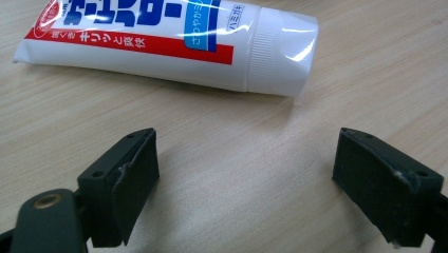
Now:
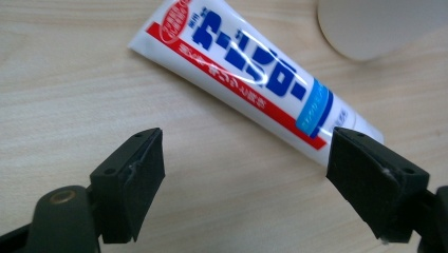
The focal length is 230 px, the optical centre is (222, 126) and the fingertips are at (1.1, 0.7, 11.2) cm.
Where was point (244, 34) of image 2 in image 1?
out of view
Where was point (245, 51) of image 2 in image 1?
[111, 5]
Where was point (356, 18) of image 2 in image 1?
out of view
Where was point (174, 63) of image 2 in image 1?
[53, 52]
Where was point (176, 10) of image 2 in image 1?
[48, 9]
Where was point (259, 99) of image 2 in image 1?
[136, 40]
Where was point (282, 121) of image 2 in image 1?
[171, 51]
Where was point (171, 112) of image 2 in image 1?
[74, 106]
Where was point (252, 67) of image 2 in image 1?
[120, 15]
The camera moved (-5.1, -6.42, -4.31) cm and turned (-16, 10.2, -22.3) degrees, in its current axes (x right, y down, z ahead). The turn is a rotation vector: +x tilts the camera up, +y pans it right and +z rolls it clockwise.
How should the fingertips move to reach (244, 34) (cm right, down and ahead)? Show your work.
Match in image 1: out of view, so can't triangulate
Estimated depth ~ 12.1 cm
Right of the camera = (x - centre x) * depth / focal length = (244 - 222) * 12.1 / 230 = 1.2 cm
Down from the camera = (y - centre y) * depth / focal length = (34 - 126) * 12.1 / 230 = -4.8 cm
Offset = (right, down, depth) - fingertips = (1.2, -4.8, 12.1) - (1.1, 0.7, 11.2) = (0.1, -5.5, 0.9) cm
Would closing now pinch that exact spot? no
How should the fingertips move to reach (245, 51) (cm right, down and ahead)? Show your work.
Match in image 1: (111, 5)
Lens distortion: small
Corrected for the turn = (111, 5) rotated by (16, -10.2, 22.3) degrees = (110, -175)
Shift in y = -175 - 51 = -226 px
Pixels from centre = -175 - 126 = -301 px
Depth = (focal length * move down - pixels from centre * move ahead) / shift = (230 * (-6.42) - (-301) * (-4.31)) / (-226) = (-1476.6 - 1297.31) / (-226) = -2773.91 / (-226) = 12.3 cm
Right of the camera = (x - centre x) * depth / focal length = (245 - 222) * 12.3 / 230 = 1.2 cm
Down from the camera = (y - centre y) * depth / focal length = (51 - 126) * 12.3 / 230 = -4.0 cm
Offset = (right, down, depth) - fingertips = (1.2, -4.0, 12.3) - (1.1, 0.7, 11.2) = (0.1, -4.7, 1.1) cm
Would closing now pinch that exact spot? no
